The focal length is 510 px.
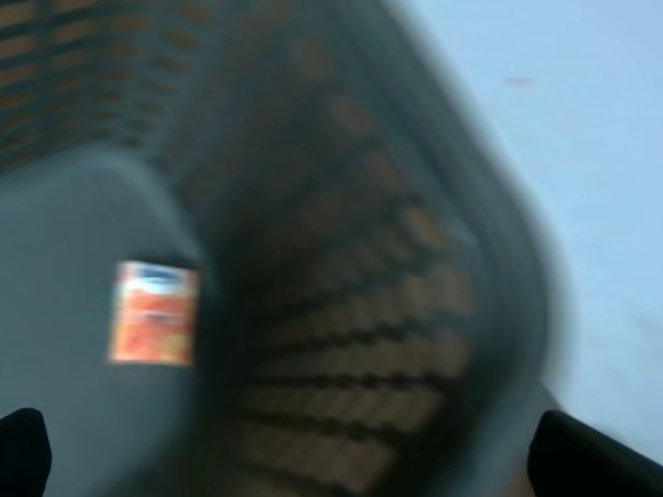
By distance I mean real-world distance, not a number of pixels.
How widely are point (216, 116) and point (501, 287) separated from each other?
214 mm

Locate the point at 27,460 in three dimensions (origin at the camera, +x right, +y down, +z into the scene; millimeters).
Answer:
(-56, 39, 87)

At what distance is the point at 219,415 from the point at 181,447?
0.04 metres

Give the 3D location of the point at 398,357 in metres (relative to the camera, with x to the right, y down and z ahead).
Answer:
(0.037, 0.062, 0.289)

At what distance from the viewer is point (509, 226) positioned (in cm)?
24.3

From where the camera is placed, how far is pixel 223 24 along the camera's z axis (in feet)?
0.95

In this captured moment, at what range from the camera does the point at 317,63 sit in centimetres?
27.2

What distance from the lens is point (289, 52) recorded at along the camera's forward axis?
0.912ft

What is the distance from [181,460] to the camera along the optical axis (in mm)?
357

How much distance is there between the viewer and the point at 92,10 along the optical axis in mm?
275

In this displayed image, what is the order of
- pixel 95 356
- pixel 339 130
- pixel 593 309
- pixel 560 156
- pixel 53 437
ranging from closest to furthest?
pixel 339 130 < pixel 53 437 < pixel 95 356 < pixel 560 156 < pixel 593 309

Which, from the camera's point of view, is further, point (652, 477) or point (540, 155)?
point (540, 155)

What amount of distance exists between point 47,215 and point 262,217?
0.531 ft

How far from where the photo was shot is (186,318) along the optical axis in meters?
0.38

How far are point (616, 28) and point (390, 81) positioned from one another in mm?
273

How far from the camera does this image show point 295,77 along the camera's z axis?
285 mm

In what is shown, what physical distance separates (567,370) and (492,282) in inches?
16.95

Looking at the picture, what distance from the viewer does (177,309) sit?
1.241 feet

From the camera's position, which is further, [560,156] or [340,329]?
[560,156]

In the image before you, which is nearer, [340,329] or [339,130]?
[339,130]

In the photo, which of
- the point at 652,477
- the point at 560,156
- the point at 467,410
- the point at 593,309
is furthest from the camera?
the point at 593,309

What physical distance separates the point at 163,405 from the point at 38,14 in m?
0.27

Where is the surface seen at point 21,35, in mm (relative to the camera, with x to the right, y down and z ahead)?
(-165, -114, 256)
